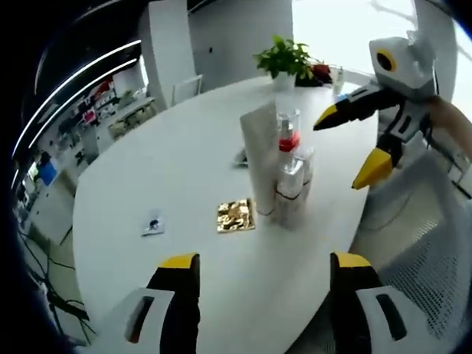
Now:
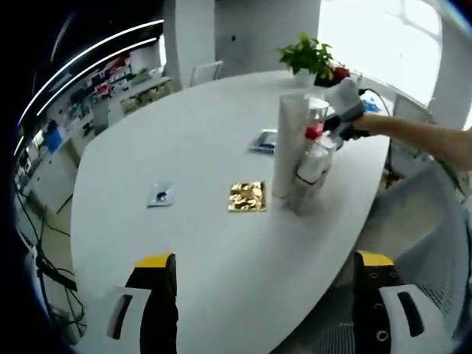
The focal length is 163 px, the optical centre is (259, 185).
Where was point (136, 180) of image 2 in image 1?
[128, 210]
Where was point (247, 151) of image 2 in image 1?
[230, 167]
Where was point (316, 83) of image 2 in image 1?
[296, 84]
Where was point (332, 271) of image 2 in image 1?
[327, 280]
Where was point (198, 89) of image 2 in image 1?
[180, 107]
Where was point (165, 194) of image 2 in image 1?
[157, 221]
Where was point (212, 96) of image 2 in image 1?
[194, 113]
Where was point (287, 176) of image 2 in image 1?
[267, 193]
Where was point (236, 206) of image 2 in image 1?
[225, 227]
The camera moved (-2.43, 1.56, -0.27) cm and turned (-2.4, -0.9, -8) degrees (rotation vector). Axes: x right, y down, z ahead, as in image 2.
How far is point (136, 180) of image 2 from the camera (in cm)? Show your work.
In image 1: (128, 210)
Lens distortion: too large to triangulate
Depth by eye ≈ 31.0 cm
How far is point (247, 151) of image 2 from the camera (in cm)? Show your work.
In image 1: (230, 167)
Lens distortion: small
With the camera's turn undone = (230, 167) rotated by (2.4, 0.9, 8) degrees = (236, 156)
Shift in x = 236 − 247 = -11 px
Pixels from centre = 236 − 259 = -23 px
Depth = (focal length × move right − pixels from centre × move ahead) ÷ shift = (163 × (-2.43) − (-23) × (-0.27)) ÷ (-11) = (-396.09 − 6.21) ÷ (-11) = -402.3 ÷ (-11) = 36.6 cm
